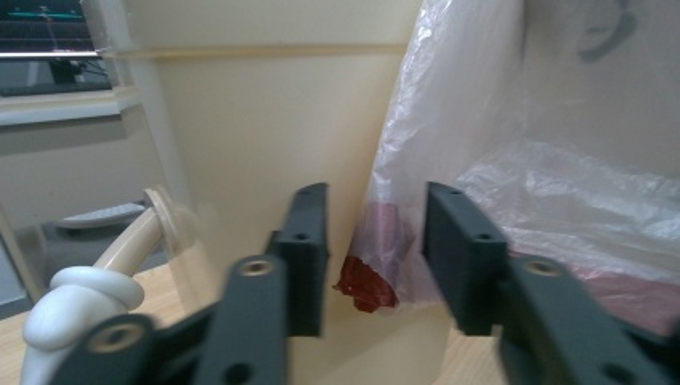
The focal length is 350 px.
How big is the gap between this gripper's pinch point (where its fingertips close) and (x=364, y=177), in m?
0.017

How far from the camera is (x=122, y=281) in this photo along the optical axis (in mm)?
121

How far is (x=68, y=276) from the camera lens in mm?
111

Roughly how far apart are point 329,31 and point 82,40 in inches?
71.14

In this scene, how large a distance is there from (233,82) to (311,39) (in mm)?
23

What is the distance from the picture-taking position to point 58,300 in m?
0.103

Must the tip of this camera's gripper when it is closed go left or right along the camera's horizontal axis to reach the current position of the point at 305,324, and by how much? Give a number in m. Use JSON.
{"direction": "left", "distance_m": 0.017}

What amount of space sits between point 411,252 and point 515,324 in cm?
5.7

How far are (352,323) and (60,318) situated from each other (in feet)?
0.335

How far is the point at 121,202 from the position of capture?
1.353 m

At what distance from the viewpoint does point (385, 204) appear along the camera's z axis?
4.34 inches

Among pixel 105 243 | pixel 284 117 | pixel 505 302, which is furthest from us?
pixel 105 243

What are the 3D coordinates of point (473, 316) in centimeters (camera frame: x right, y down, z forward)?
(2.9, 2.7, 7.6)

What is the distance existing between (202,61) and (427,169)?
7.9 centimetres

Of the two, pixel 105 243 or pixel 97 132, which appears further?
pixel 105 243

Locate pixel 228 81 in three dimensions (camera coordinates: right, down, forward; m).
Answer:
(-0.028, -0.028, 0.087)

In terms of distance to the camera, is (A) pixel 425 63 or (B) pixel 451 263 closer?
(B) pixel 451 263

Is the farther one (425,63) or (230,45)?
(425,63)

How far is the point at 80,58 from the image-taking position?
1.444 meters

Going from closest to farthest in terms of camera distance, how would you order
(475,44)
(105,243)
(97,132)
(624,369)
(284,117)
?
(624,369) → (284,117) → (475,44) → (97,132) → (105,243)

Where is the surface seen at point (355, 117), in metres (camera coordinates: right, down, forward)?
(0.004, -0.023, 0.108)

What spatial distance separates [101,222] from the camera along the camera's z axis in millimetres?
1720

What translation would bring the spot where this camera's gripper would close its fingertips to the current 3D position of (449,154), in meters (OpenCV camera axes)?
(0.033, -0.022, 0.024)

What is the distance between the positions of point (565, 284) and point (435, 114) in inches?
2.85

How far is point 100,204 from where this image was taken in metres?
1.311

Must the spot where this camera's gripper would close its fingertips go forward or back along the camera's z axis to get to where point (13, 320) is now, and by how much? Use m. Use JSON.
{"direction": "forward", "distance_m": 0.278}

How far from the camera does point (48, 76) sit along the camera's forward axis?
1.516 meters
